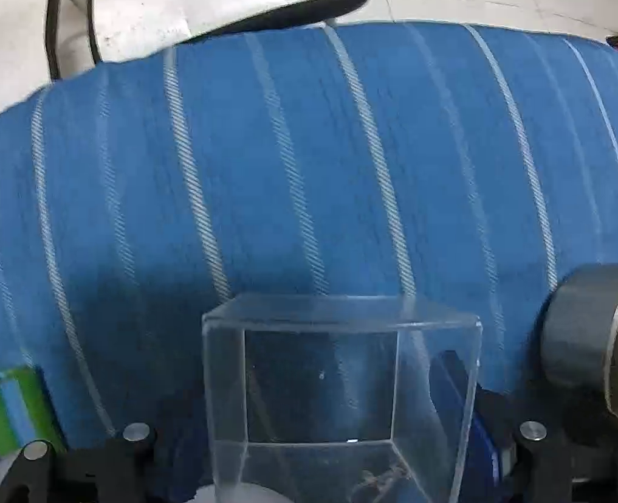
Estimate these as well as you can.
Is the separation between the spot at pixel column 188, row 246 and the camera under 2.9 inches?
No.
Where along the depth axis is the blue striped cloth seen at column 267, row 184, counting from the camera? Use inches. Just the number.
5.1
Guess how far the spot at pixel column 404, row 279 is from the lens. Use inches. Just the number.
5.2
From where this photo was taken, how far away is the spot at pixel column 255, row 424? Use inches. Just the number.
5.1
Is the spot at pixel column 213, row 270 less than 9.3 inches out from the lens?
Yes.
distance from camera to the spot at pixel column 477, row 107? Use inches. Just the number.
5.3
